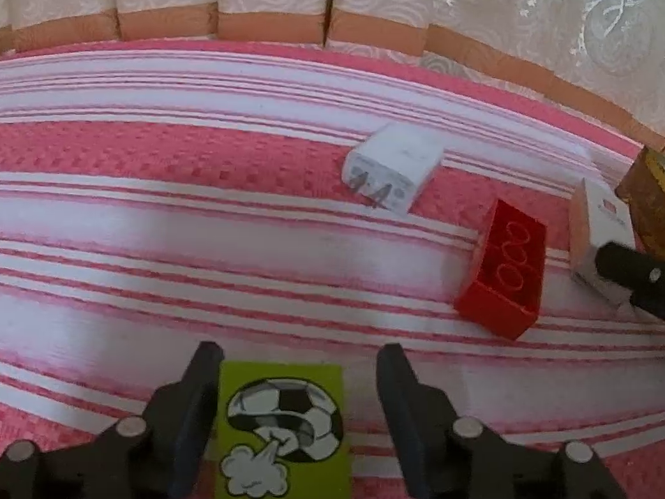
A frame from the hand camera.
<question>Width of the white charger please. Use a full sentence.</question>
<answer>For the white charger, the width is 3.5 centimeters.</answer>
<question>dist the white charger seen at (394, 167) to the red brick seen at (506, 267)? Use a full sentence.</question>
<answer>The white charger and the red brick sit about 6.7 centimeters from each other.</answer>
